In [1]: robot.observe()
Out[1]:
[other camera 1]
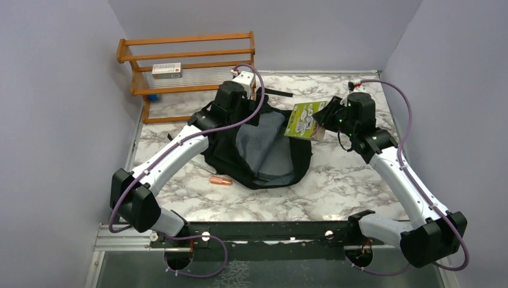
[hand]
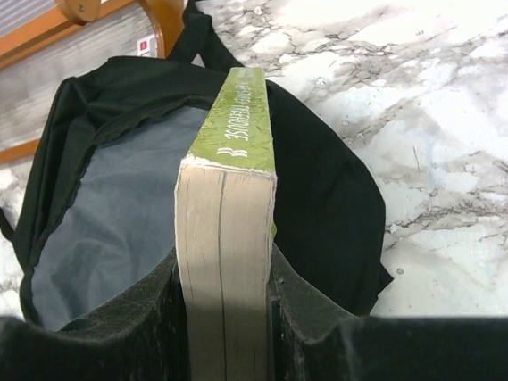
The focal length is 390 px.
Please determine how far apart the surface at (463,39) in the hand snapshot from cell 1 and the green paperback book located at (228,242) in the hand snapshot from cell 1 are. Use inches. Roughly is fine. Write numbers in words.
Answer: Thirteen inches.
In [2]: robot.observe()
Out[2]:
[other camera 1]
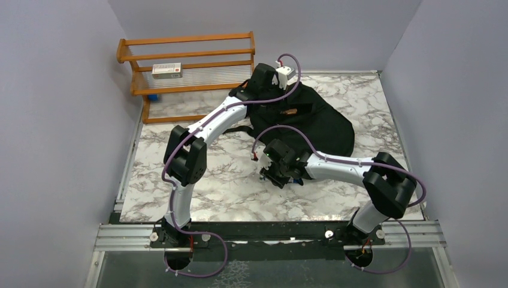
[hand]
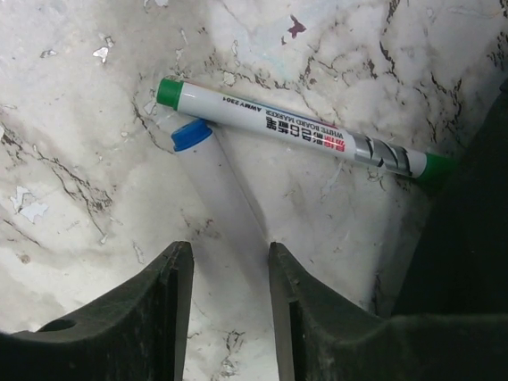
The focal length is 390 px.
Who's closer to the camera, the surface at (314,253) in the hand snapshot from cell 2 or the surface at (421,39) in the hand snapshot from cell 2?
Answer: The surface at (421,39) in the hand snapshot from cell 2.
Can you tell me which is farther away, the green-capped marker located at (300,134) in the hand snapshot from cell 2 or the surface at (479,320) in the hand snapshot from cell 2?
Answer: The green-capped marker located at (300,134) in the hand snapshot from cell 2.
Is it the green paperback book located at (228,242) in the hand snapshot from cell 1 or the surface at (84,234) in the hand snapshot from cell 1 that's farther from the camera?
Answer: The surface at (84,234) in the hand snapshot from cell 1.
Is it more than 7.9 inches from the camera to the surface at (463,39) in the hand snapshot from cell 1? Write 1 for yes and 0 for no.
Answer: 1
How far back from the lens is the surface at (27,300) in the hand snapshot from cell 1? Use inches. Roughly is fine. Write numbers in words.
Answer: Fourteen inches.
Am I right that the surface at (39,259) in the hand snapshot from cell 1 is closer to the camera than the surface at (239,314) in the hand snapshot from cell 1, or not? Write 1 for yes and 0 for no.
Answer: 0
